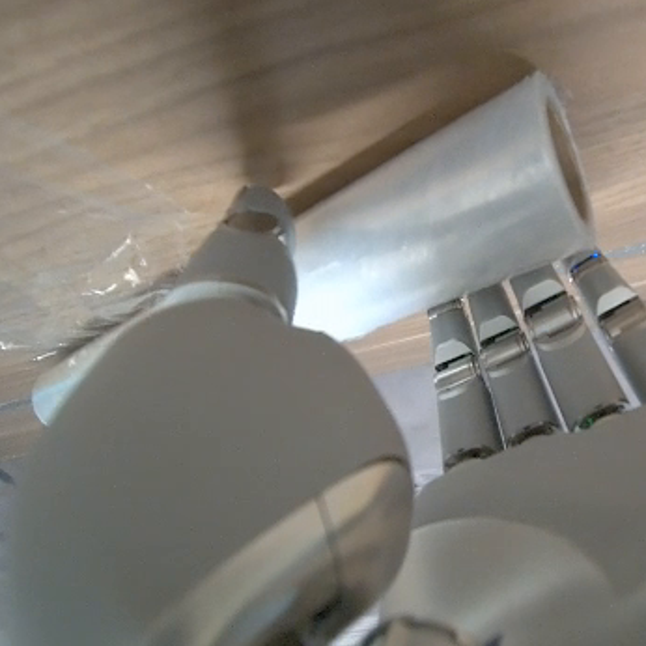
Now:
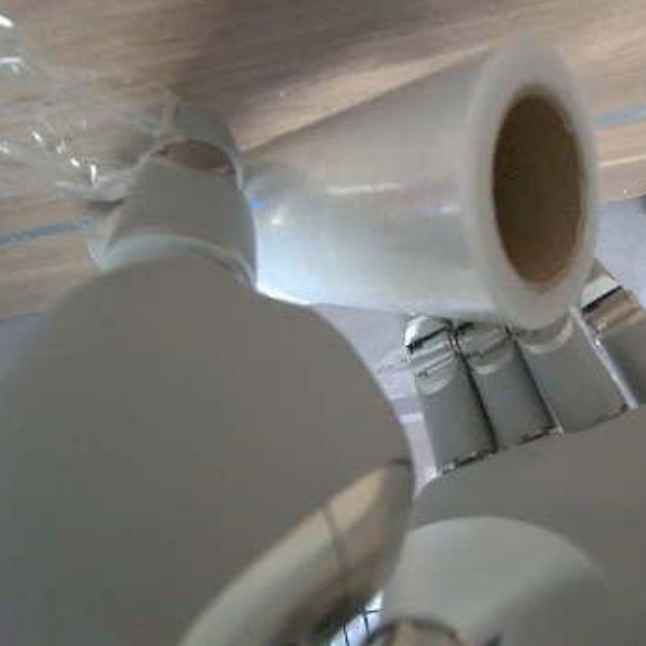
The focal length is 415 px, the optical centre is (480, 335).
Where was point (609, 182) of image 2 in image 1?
hidden
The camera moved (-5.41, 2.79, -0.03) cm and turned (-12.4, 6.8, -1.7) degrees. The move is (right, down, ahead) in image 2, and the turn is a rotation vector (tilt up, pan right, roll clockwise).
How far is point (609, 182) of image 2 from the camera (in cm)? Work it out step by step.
Same point in image 1: hidden, so can't triangulate
Depth by eye ≈ 43.2 cm
